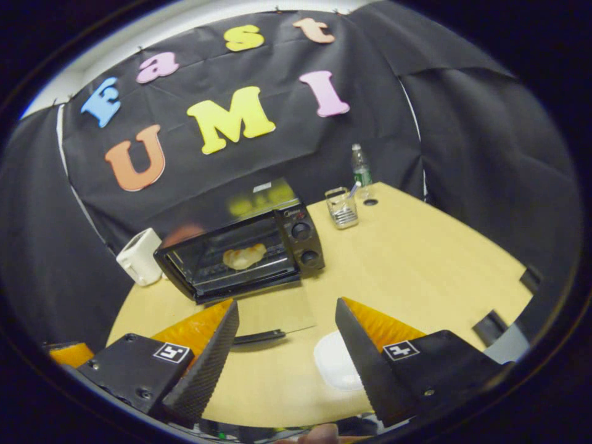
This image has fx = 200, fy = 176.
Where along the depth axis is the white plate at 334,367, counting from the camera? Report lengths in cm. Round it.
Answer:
about 22 centimeters
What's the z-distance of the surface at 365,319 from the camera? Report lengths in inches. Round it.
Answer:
about 4 inches
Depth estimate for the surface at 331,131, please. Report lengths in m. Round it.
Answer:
about 0.85 meters
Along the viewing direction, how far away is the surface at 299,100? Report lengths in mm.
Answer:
about 771 millimeters
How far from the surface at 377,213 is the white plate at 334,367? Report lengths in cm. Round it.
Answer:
about 53 centimeters
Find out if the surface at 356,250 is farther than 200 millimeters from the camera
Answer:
yes
